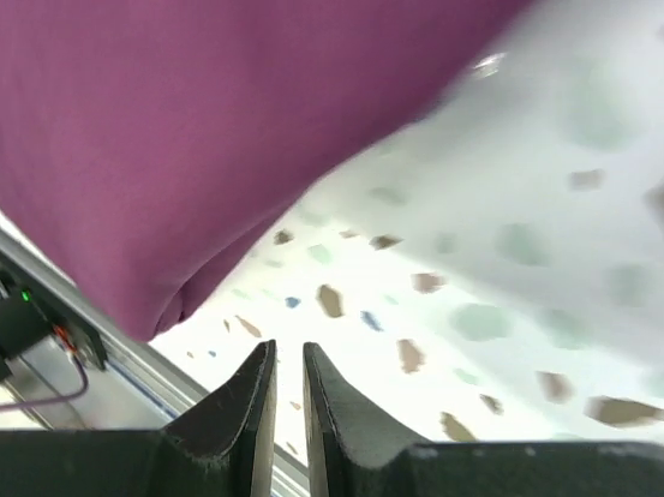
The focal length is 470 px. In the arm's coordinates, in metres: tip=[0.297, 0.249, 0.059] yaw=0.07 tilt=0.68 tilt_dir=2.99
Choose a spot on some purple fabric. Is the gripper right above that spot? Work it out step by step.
Purple fabric: pixel (143, 132)
Spot straight below the gripper: (372, 272)
Error right in the picture: about -0.043 m
Error up in the picture: about 0.063 m
Picture right, in the arm's axes = (cos(yaw), sin(yaw)) = (cos(0.07), sin(0.07)) = (0.998, 0.070)
Picture up, in the arm's axes = (-sin(yaw), cos(yaw)) = (-0.070, 0.998)
Move = error right * picture right + error up * picture up = -0.043 * (0.998, 0.070) + 0.063 * (-0.070, 0.998) = (-0.047, 0.060) m
Goal = tip + move = (0.297, 0.249) + (-0.047, 0.060) = (0.250, 0.309) m
Distance to move = sqrt((-0.047)^2 + 0.060^2) = 0.076 m
Lined up (within 0.02 m)? 0.076 >= 0.02, so no
